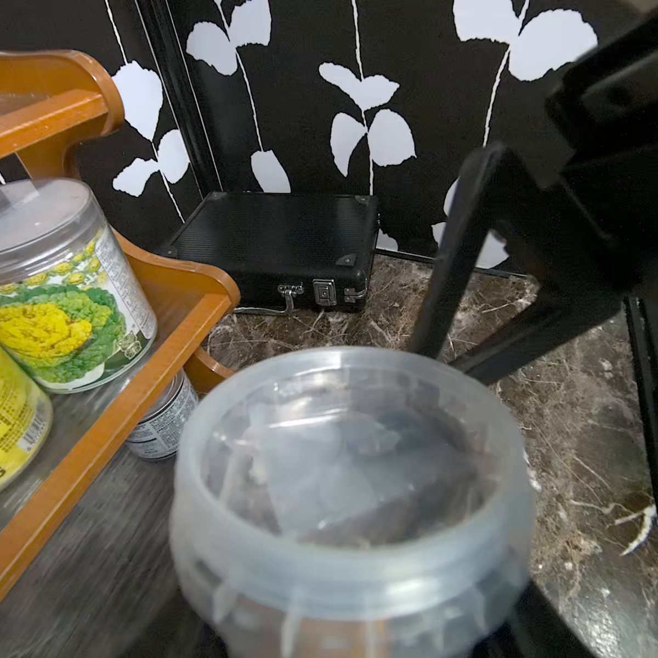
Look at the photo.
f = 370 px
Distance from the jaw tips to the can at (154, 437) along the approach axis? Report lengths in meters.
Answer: 0.185
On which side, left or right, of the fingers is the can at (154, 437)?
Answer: left
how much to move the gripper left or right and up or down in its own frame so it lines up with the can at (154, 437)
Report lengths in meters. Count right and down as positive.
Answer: (-0.181, 0.147)
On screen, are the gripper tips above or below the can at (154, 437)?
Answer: below
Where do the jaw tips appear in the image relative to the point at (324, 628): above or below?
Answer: above
